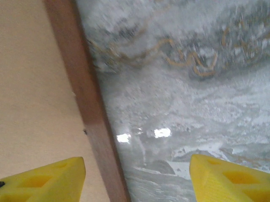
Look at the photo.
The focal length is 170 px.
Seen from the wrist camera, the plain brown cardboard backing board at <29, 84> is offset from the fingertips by 3 in to the left.
